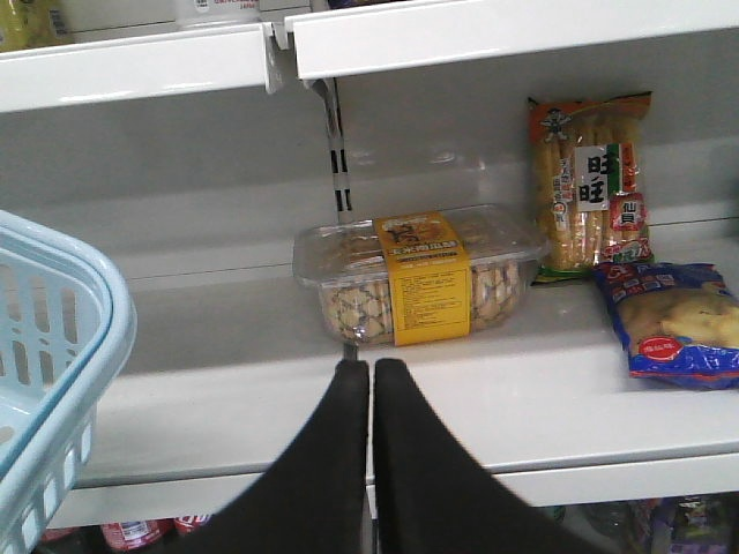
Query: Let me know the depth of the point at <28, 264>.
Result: Looks like 31.1 cm.
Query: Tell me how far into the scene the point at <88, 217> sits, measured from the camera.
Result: The depth is 71.7 cm.
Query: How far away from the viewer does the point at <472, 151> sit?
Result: 67.8 cm.
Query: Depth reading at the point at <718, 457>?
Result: Close to 38.5 cm.
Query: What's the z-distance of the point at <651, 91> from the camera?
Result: That's 63.0 cm.
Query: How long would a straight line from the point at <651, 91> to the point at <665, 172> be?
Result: Somewhere around 10.9 cm.
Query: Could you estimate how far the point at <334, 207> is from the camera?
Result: The point at <334, 207> sits about 71.0 cm away.
